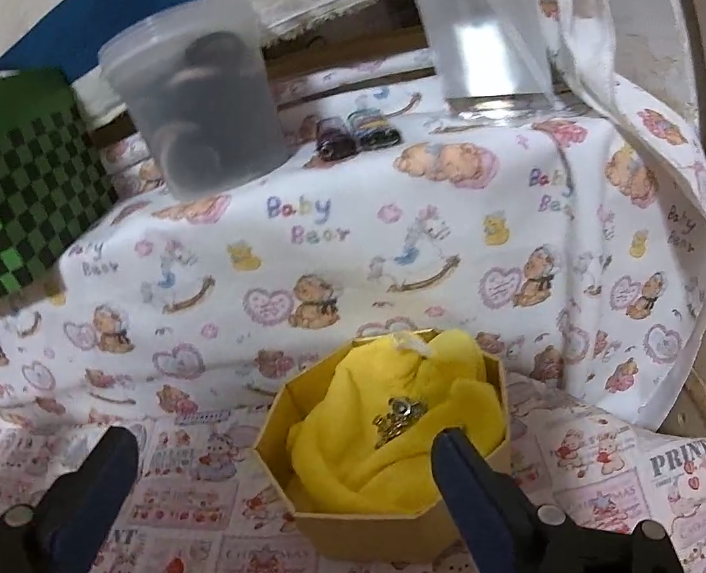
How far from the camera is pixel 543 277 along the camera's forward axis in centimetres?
22.0

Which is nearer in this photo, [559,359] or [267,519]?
[267,519]

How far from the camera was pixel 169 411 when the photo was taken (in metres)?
0.266

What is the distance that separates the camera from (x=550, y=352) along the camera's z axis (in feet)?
0.815

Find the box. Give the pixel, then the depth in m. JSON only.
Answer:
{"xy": [395, 526], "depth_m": 0.130}

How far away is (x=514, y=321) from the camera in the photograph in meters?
0.229

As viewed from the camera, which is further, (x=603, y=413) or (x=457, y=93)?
(x=457, y=93)

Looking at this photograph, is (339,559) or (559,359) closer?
(339,559)

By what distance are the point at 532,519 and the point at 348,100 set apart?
26.8 cm

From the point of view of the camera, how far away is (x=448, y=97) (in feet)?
0.721

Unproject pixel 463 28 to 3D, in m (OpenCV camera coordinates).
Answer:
(0.070, -0.149, 0.195)

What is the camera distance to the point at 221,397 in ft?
0.849

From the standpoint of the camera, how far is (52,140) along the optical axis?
0.694ft

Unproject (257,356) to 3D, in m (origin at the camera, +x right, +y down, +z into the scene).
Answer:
(-0.058, 0.043, 0.240)

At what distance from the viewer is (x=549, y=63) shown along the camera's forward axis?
190mm

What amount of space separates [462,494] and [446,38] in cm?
22.8

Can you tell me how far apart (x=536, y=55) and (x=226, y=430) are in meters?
0.300

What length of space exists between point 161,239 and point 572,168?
0.214m
